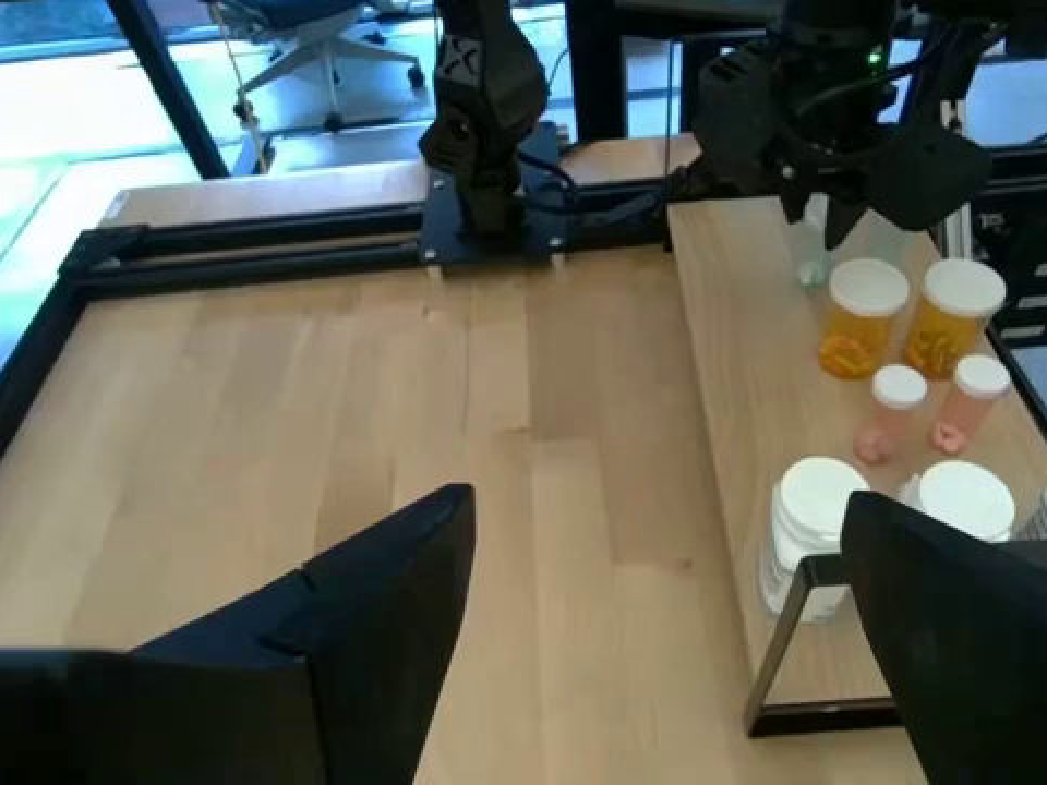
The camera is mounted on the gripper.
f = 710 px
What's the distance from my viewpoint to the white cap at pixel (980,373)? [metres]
0.373 m
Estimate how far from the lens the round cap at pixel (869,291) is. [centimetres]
41.5 cm
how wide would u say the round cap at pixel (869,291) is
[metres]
0.045 m
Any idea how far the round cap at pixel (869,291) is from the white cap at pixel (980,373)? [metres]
0.078 m
